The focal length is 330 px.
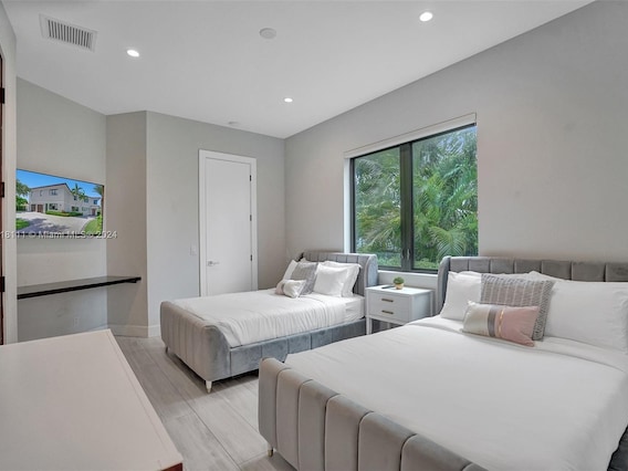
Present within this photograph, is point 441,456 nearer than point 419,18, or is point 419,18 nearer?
point 441,456

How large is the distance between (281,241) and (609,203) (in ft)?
13.7

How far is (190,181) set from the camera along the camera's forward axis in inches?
180

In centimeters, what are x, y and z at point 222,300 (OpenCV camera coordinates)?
(-97, 69, 362)

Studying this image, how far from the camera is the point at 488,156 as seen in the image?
2.86 metres

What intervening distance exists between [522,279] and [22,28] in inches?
163

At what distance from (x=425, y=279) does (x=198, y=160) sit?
3329 mm

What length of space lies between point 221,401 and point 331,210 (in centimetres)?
270

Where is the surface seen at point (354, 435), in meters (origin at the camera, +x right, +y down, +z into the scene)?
(0.16, 0.77, 1.28)

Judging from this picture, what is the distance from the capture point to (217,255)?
479 cm

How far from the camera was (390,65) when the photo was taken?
10.1 ft

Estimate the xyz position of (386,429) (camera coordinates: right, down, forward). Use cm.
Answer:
(26, 70, 118)

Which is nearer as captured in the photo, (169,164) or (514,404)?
(514,404)

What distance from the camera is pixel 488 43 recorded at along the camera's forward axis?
107 inches

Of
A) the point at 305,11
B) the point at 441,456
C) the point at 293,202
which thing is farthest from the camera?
the point at 293,202

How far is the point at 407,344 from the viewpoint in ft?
6.81

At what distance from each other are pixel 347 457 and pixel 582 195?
236 cm

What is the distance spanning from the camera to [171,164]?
442 cm

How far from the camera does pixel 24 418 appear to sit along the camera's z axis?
2.65 feet

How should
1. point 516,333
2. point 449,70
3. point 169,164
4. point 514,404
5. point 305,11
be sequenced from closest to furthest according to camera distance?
point 514,404
point 516,333
point 305,11
point 449,70
point 169,164

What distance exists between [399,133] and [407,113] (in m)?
0.22

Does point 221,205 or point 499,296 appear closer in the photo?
point 499,296

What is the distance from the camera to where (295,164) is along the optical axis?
5230 millimetres
